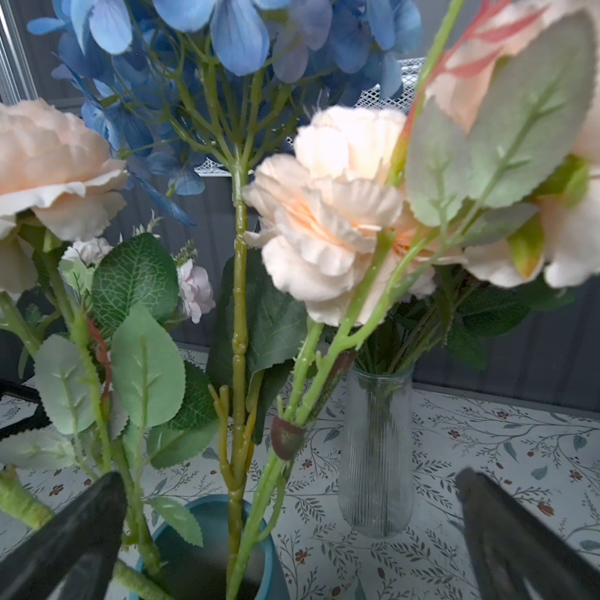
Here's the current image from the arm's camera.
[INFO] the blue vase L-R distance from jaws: 61 millimeters to the left
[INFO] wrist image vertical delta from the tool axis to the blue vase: 129 millimeters down
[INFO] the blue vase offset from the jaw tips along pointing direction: 47 millimeters
